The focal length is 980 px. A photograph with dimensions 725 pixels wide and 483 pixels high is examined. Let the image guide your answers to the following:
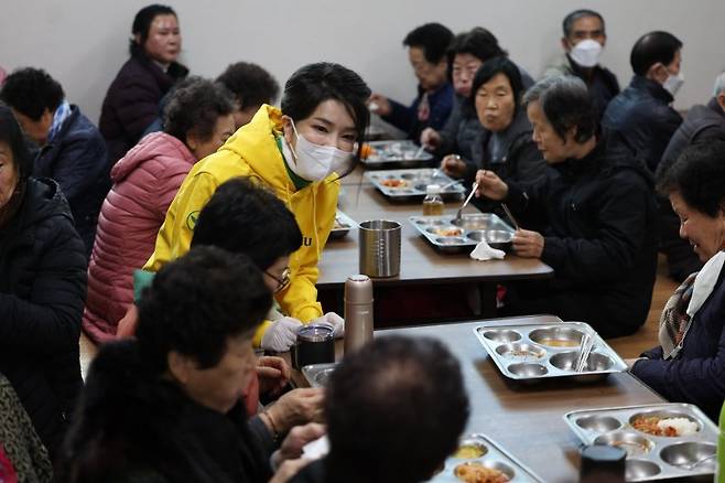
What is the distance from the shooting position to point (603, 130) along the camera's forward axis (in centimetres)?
377

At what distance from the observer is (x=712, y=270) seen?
248 cm

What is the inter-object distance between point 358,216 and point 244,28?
265 cm

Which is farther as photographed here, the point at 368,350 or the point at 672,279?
the point at 672,279

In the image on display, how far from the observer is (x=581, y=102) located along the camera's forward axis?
371 cm

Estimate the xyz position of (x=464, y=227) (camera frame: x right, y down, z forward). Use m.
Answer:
(0.40, -0.05, 3.84)

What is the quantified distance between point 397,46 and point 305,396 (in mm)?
4781

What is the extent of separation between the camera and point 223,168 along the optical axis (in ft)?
8.77

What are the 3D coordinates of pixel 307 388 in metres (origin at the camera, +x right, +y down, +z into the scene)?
(-0.13, 0.34, 2.25)

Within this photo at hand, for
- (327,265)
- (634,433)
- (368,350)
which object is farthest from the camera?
(327,265)

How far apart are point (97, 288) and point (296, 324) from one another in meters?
1.36

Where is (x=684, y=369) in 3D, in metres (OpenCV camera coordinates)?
(0.80, 0.32, 2.43)

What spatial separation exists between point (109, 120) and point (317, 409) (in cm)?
407

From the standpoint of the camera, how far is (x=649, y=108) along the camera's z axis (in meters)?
5.44

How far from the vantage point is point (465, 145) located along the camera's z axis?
5.34m

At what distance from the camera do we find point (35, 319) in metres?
2.40

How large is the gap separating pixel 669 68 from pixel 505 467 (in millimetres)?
4187

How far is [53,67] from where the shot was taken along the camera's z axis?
20.3ft

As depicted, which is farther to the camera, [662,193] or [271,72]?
[271,72]

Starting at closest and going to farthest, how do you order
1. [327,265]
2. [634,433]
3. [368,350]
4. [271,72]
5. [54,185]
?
1. [368,350]
2. [634,433]
3. [54,185]
4. [327,265]
5. [271,72]

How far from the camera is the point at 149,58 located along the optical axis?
19.6 feet

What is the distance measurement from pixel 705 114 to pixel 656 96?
0.72 meters

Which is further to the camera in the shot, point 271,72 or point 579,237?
point 271,72
